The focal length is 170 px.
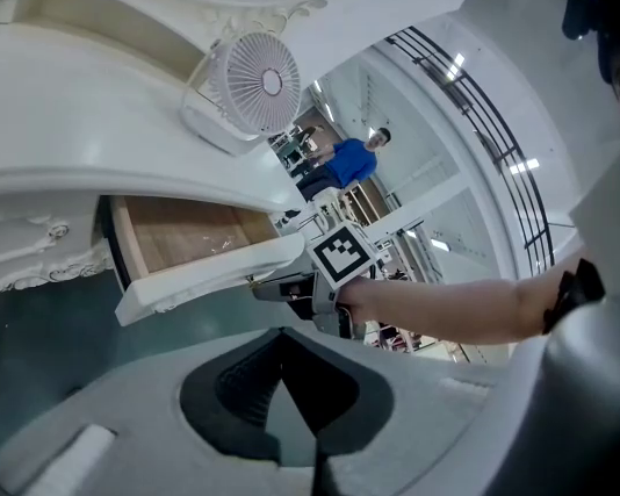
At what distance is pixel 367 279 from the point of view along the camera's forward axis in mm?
225

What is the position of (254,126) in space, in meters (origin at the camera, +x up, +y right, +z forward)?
(0.164, -0.070, 0.197)

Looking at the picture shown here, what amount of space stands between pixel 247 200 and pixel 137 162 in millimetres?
160

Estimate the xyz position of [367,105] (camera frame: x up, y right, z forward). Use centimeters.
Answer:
(341.1, 148.6, 349.2)

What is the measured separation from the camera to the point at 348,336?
23.0 centimetres

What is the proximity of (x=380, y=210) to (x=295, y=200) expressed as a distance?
488.8 cm

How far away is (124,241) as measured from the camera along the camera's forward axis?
117 mm

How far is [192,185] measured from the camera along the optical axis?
0.15 metres

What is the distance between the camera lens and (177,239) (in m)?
0.24

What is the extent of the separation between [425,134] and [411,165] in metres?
1.25

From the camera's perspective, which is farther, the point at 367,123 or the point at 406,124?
the point at 367,123

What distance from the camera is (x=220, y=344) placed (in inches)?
3.01

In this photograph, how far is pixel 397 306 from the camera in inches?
7.65

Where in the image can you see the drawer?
(206,273)

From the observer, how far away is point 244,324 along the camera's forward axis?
0.29 meters

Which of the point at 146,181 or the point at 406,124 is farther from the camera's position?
the point at 406,124

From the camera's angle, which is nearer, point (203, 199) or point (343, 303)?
point (203, 199)

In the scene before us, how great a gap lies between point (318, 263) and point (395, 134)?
14.745 ft
